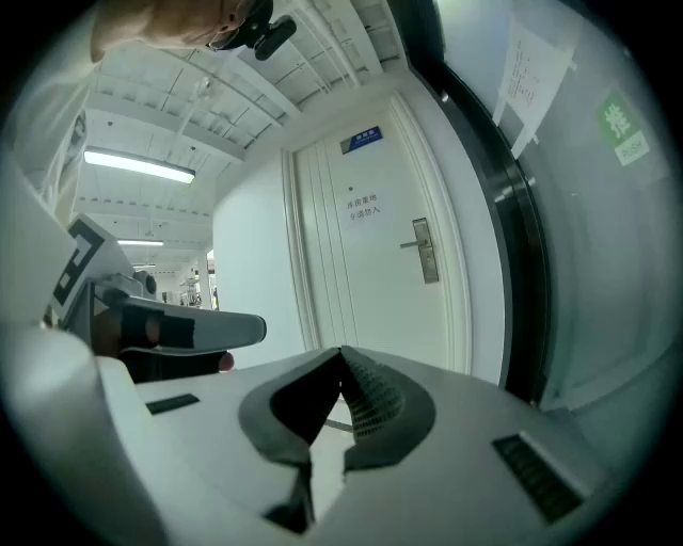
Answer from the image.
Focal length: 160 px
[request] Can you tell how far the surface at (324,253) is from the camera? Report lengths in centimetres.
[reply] About 105.7cm
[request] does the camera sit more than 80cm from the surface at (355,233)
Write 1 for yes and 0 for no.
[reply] 1
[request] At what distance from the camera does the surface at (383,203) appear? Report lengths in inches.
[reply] About 34.1in
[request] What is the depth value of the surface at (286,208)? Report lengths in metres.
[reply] About 1.153m
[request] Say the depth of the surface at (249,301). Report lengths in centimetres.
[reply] About 143.3cm
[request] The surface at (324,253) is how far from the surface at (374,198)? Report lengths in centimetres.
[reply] About 46.0cm
